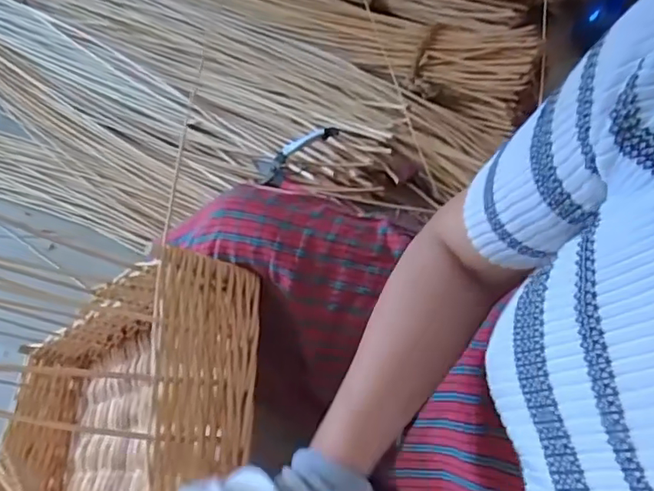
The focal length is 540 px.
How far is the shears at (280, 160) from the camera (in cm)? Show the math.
Edge pixels: (258, 174), (340, 131)
True span parallel to the image plane ≈ 18.0 cm
Span in the image = √((340 - 258)² + (174 - 131)²) = 93 px
Distance = focal length · true span / span in the image = 540 · 18.0 / 93 = 104.5 cm
